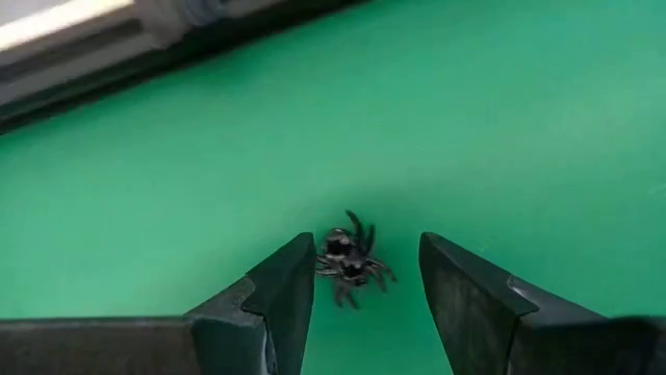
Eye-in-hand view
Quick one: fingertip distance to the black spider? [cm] 0.7
